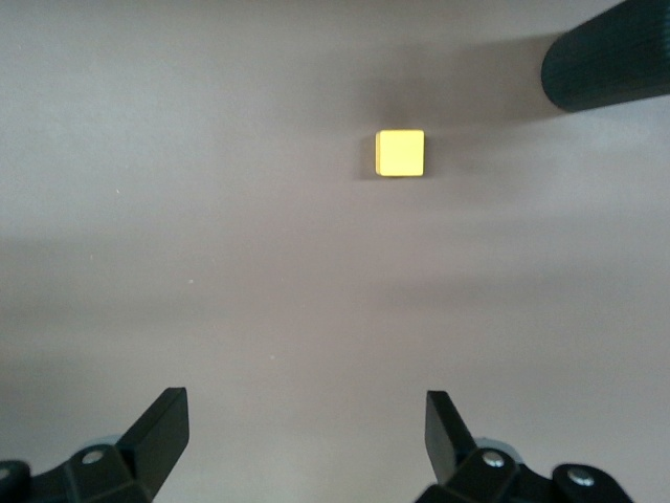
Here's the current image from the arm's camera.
(1) Width of the block seen at 401,153 greater than 10 centimetres?
Solution: no
(2) Tell me how far it is between the block seen at 401,153 and the black cylinder seen at 608,69. I need it in cm. Round it.
Solution: 21 centimetres
